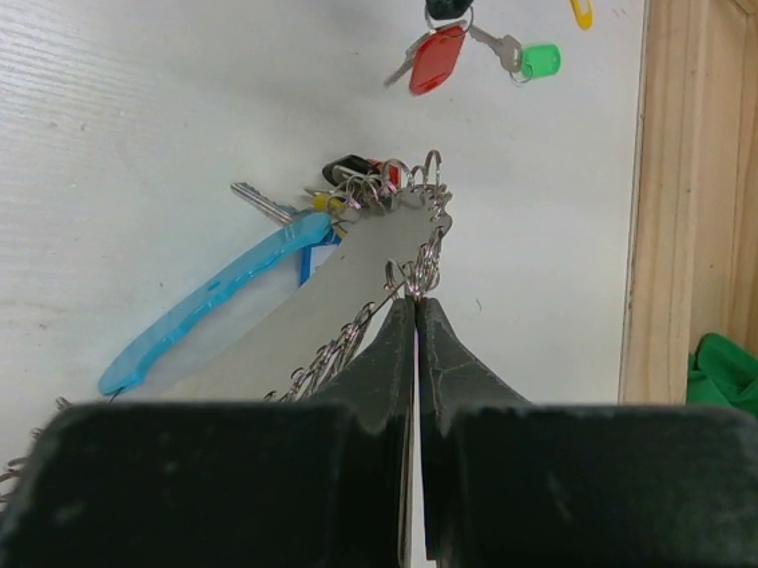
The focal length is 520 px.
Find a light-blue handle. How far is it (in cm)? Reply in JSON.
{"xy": [126, 373], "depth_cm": 21.9}
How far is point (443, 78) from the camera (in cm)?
20.5
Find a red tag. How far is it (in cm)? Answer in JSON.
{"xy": [435, 59], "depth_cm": 19.9}
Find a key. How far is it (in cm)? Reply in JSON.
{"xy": [507, 47], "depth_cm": 36.8}
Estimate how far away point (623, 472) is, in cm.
3.1
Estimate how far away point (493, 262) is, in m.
0.36
